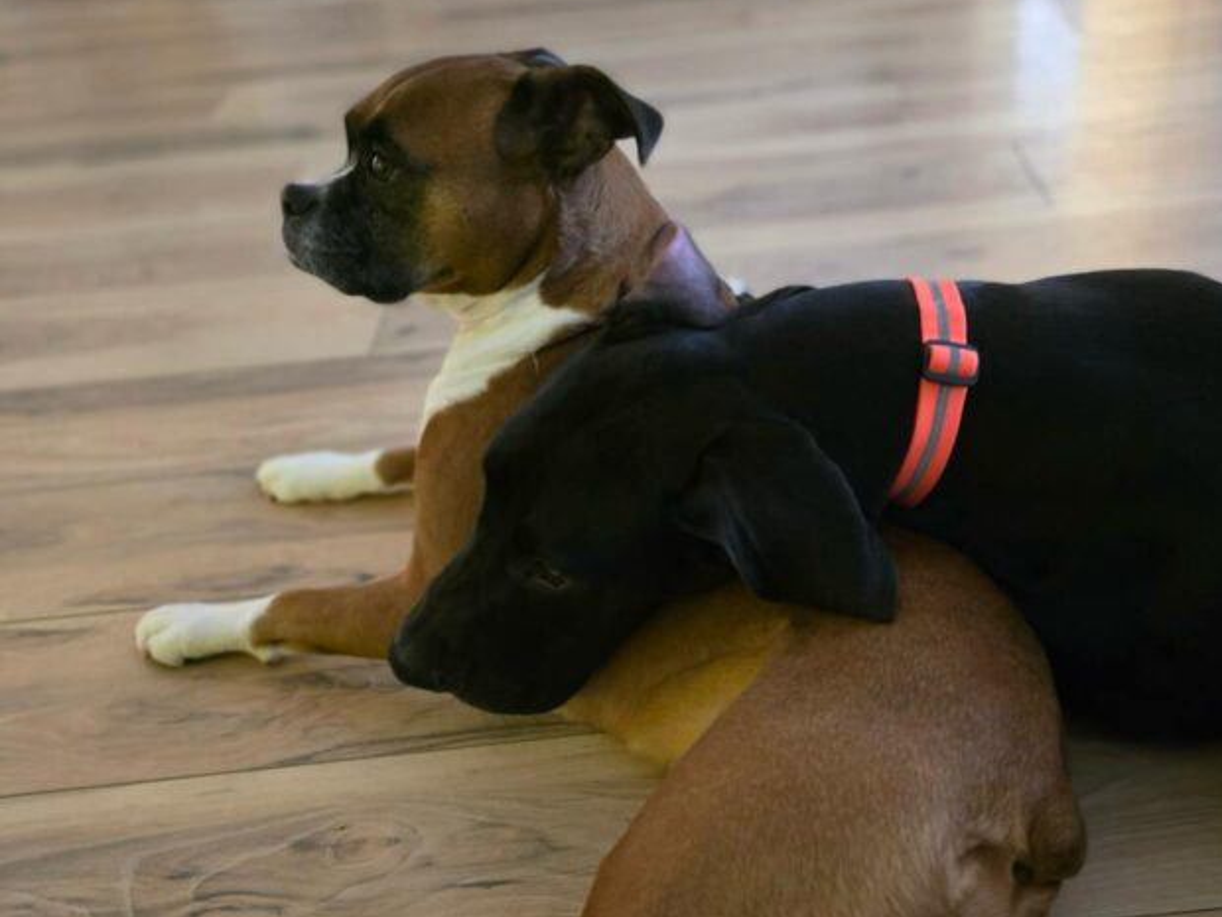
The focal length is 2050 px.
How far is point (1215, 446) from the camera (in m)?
1.214
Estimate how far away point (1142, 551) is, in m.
1.225
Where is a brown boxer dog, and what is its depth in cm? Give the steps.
Pixel: (507, 281)
Edges: (271, 655), (586, 68)
Apparent span = sqrt((586 - 271)^2 + (655 - 68)^2) = 666 px
Real span ≈ 44.4 cm
Distance = focal length * real span / apparent span = 2050 * 44.4 / 666 = 136.7 cm
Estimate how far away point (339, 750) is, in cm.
140.4
